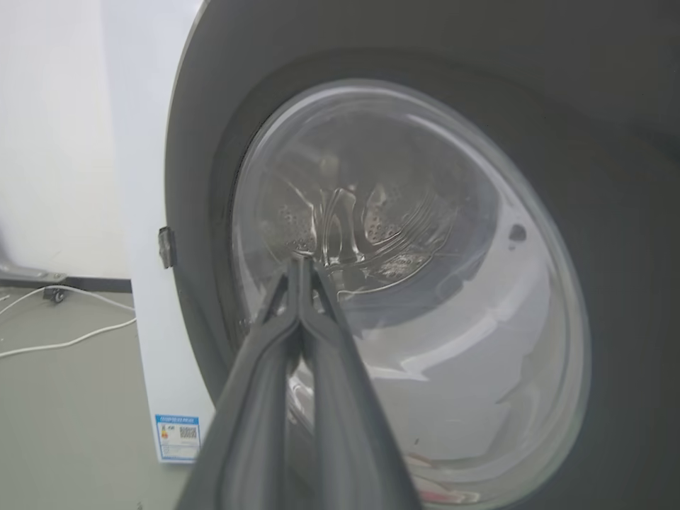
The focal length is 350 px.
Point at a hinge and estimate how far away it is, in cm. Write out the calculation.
Location: (165, 234)
Endpoints: (165, 226), (167, 267)
Span in pixels = sqrt((167 - 165)^2 + (267 - 226)^2) = 41 px
Physical span ≈ 4.8 cm
Distance = focal length * physical span / span in pixels = 350 * 4.8 / 41 = 41.0 cm
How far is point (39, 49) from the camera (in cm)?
82.3
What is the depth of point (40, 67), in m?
0.840
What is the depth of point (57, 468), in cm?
59.9
